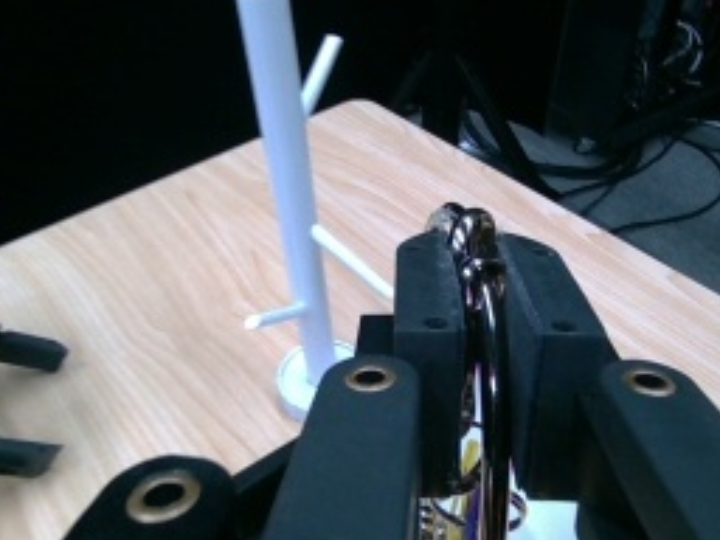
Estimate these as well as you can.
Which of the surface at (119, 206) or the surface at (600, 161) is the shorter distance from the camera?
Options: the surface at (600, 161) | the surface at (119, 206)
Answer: the surface at (119, 206)
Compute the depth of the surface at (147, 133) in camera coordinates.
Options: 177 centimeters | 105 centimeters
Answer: 105 centimeters
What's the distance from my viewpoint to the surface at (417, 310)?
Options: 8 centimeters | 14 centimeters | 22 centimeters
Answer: 8 centimeters
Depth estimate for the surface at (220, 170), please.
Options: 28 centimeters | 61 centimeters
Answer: 61 centimeters
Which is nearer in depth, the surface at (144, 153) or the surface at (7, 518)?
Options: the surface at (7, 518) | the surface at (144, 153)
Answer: the surface at (7, 518)
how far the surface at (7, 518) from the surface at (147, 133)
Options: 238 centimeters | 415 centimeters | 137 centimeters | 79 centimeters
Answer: 79 centimeters
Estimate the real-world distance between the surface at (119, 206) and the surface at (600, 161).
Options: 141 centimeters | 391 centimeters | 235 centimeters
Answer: 141 centimeters
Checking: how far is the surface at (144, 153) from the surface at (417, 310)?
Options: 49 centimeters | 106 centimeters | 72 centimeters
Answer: 106 centimeters
